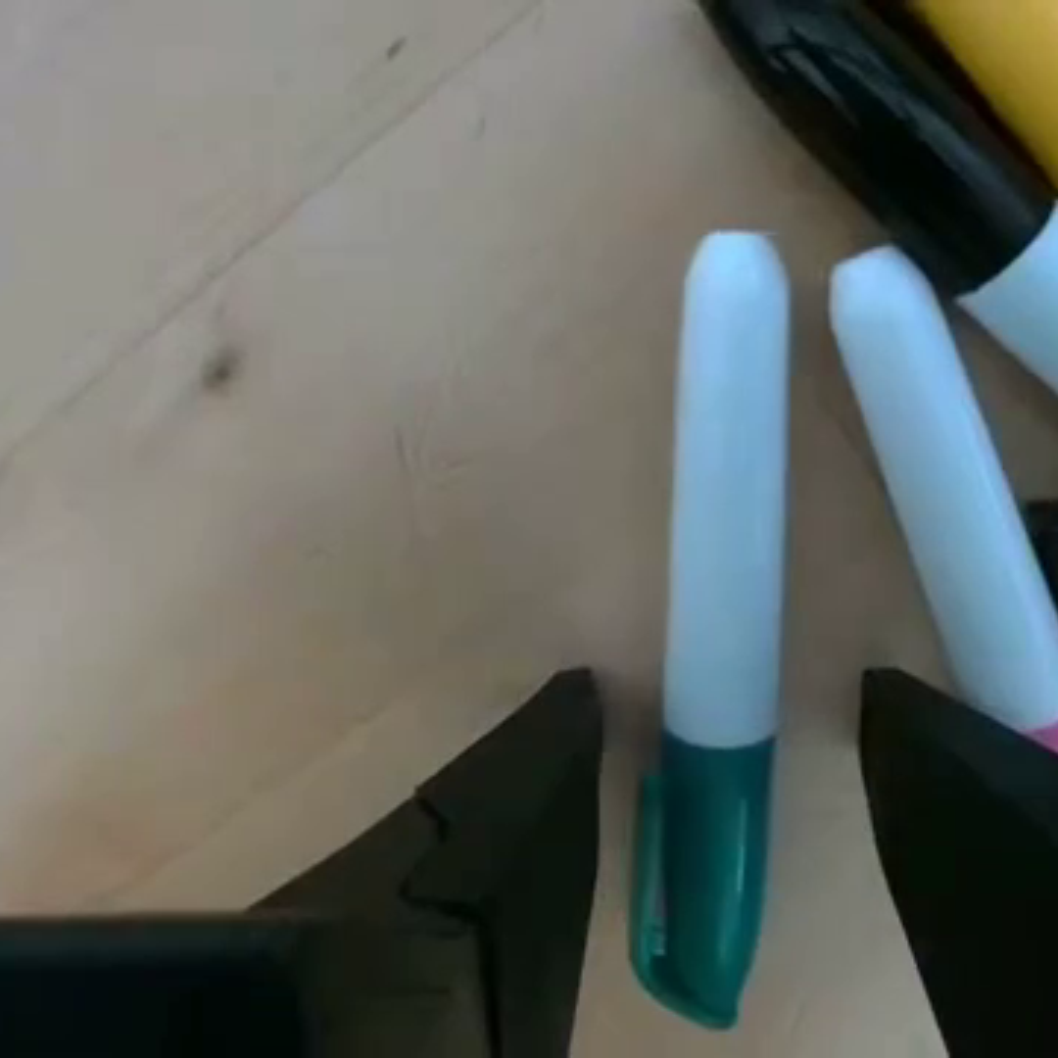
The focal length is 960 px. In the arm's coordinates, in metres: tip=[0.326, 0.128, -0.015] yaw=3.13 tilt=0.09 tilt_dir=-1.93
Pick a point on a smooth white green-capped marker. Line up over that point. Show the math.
Smooth white green-capped marker: at (712, 589)
Spot straight below the gripper: (722, 705)
Error right in the picture ≈ -0.003 m
Error up in the picture ≈ 0.019 m
Picture right, in the arm's axes = (cos(yaw), sin(yaw)) = (cos(3.13), sin(3.13)) = (-1.000, 0.012)
Picture up, in the arm's axes = (-sin(yaw), cos(yaw)) = (-0.012, -1.000)
Move = error right × picture right + error up × picture up = -0.003 × (-1.000, 0.012) + 0.019 × (-0.012, -1.000) = (0.003, -0.019) m
Goal = tip + move = (0.326, 0.128) + (0.003, -0.019) = (0.329, 0.109) m
Distance to move = √(0.003² + (-0.019)²) = 0.019 m
Lined up already (within 0.02 m)? 0.019 < 0.02, so yes
